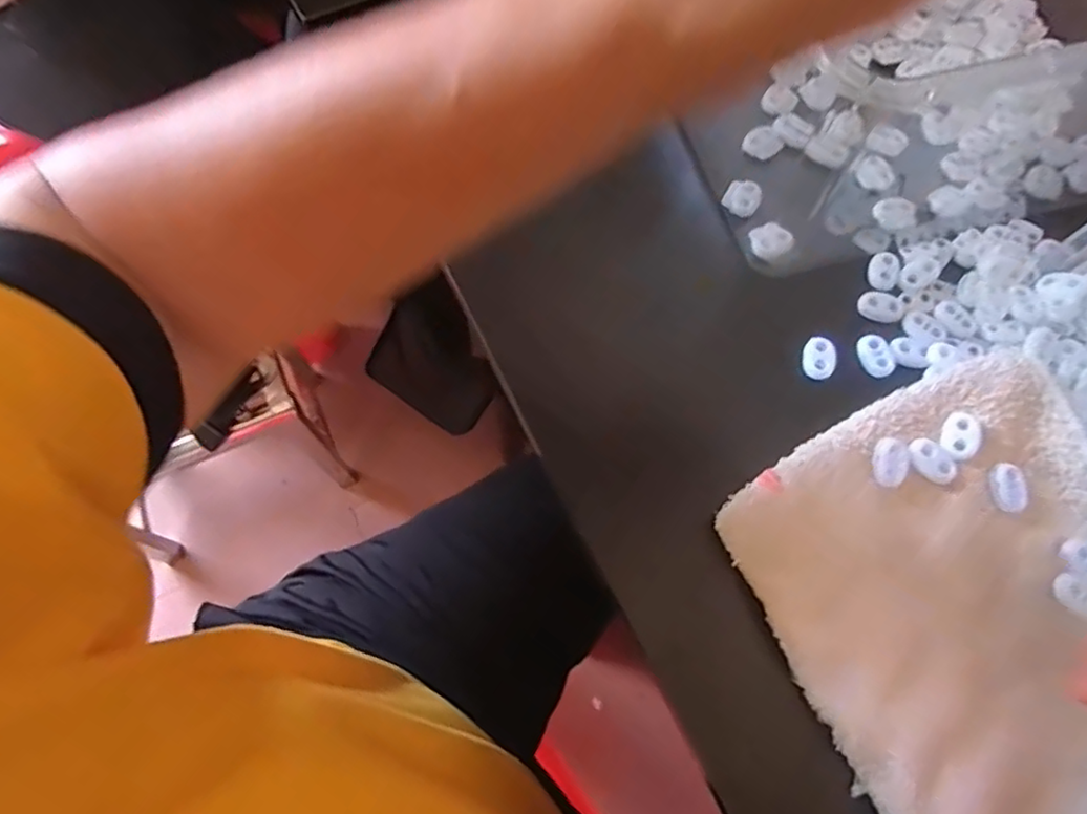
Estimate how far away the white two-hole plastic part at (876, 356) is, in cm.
33.2
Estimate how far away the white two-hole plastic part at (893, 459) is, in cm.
29.5
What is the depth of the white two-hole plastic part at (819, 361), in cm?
32.9
